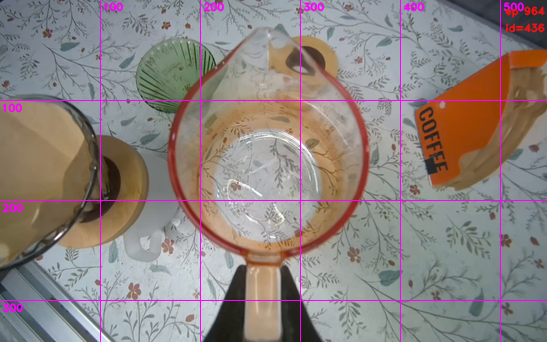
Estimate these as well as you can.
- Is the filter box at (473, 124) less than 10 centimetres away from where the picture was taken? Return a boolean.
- false
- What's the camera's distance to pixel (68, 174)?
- 11.8 centimetres
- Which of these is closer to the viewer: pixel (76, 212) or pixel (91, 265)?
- pixel (76, 212)
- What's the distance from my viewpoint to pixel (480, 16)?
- 36.2 centimetres
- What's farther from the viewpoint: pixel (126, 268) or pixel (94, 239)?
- pixel (126, 268)
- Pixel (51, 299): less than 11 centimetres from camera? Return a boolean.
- false
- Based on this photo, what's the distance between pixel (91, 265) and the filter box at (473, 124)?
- 50.0 centimetres
